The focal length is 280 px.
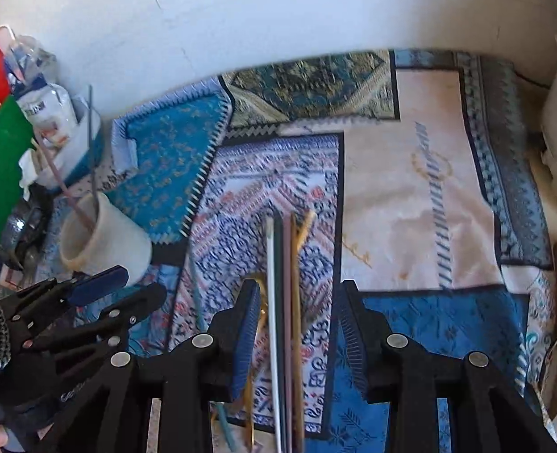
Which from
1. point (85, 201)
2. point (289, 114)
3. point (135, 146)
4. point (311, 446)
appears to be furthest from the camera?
point (135, 146)

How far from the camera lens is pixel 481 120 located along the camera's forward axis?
0.259 meters

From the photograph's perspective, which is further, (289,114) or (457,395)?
(289,114)

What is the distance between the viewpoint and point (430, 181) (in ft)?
0.859

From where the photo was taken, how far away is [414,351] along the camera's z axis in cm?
6.9

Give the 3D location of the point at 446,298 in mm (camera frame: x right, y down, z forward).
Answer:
(151, 66, 210)

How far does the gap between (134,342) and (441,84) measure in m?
0.502

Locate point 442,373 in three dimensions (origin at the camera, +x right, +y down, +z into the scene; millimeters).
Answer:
(45, 42, 60)

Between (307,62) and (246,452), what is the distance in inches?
17.79

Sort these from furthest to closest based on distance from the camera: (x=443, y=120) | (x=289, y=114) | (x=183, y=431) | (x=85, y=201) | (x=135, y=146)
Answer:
(x=135, y=146) > (x=289, y=114) > (x=443, y=120) > (x=85, y=201) > (x=183, y=431)

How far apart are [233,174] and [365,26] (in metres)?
0.255

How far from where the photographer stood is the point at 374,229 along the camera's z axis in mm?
257

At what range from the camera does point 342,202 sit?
0.282m

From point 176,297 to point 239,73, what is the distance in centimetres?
30.8

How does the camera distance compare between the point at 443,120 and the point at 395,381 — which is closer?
the point at 395,381

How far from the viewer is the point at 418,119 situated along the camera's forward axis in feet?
1.001

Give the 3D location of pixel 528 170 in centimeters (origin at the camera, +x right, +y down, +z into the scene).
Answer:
(30.8, -6.8, 23.0)

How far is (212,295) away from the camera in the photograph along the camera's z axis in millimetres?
275

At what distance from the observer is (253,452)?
0.192 m

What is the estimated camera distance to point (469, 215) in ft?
0.753

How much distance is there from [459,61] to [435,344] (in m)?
0.342

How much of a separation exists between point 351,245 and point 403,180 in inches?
3.74

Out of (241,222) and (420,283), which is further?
(241,222)
